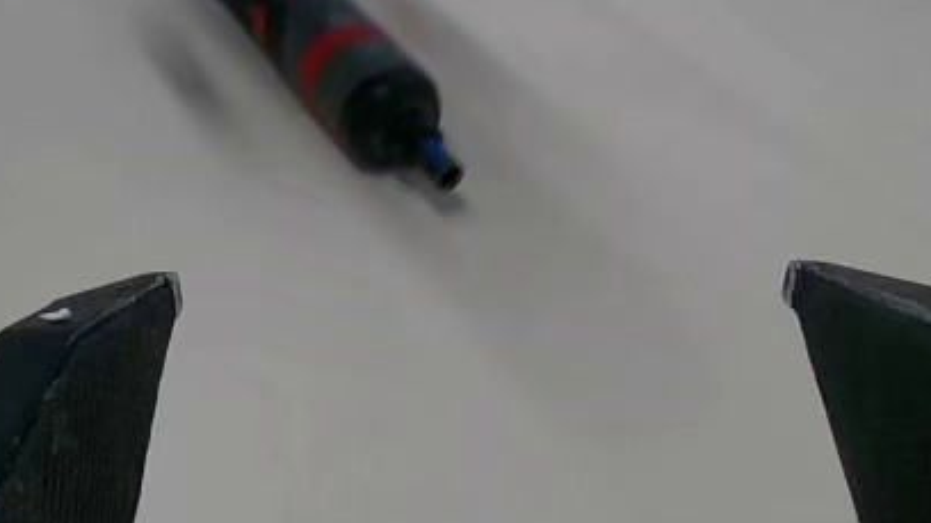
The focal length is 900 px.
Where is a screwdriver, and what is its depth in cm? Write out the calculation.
Pixel: (352, 78)
Endpoints: (285, 84), (362, 9)
Size in pixels = √((362 - 285)² + (84 - 9)²) = 107 px
Physical size ≈ 3.5 cm
Distance = focal length × physical size / size in pixels = 900 × 3.5 / 107 = 29.4 cm
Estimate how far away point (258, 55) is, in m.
0.333
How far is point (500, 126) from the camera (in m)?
0.306
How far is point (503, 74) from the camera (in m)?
0.328
